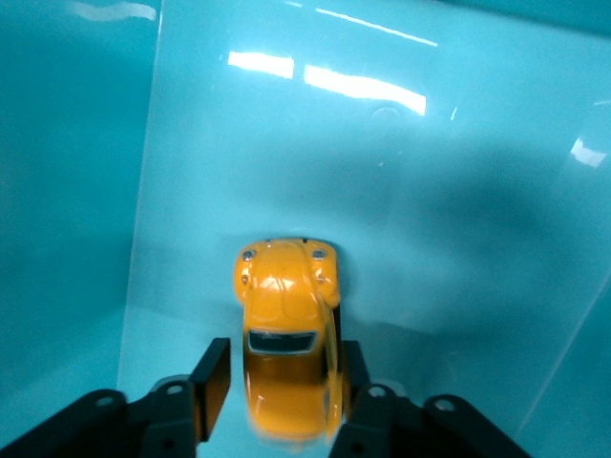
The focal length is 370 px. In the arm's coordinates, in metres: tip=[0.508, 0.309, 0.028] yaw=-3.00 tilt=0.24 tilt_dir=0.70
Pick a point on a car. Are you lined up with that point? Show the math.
Car: pixel (285, 333)
Spot straight below the gripper: (285, 372)
Offset right in the picture ~ 0.005 m
Offset up in the picture ~ 0.025 m
Picture right, in the arm's axes = (cos(yaw), sin(yaw)) = (cos(-3.00), sin(-3.00)) = (-0.990, -0.141)
Picture up, in the arm's axes = (-sin(yaw), cos(yaw)) = (0.141, -0.990)
Move = offset right * picture right + offset up * picture up = 0.005 * (-0.990, -0.141) + 0.025 * (0.141, -0.990) = (-0.001, -0.025) m
Target = tip + move = (0.508, 0.309) + (-0.001, -0.025) = (0.507, 0.284) m
Length of the move = sqrt((-0.001)**2 + (-0.025)**2) = 0.025 m
Lined up (within 0.02 m)? 0.025 >= 0.02, so no
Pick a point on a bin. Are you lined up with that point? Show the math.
Bin: pixel (76, 190)
Spot straight below the gripper: (285, 372)
Offset right in the picture ~ -0.082 m
Offset up in the picture ~ 0.082 m
Picture right, in the arm's axes = (cos(yaw), sin(yaw)) = (cos(-3.00), sin(-3.00)) = (-0.990, -0.141)
Picture up, in the arm's axes = (-sin(yaw), cos(yaw)) = (0.141, -0.990)
Move = offset right * picture right + offset up * picture up = -0.082 * (-0.990, -0.141) + 0.082 * (0.141, -0.990) = (0.093, -0.070) m
Target = tip + move = (0.508, 0.309) + (0.093, -0.070) = (0.601, 0.239) m
Length of the move = sqrt(0.093**2 + (-0.070)**2) = 0.116 m
Lined up (within 0.02 m)? 0.116 >= 0.02, so no
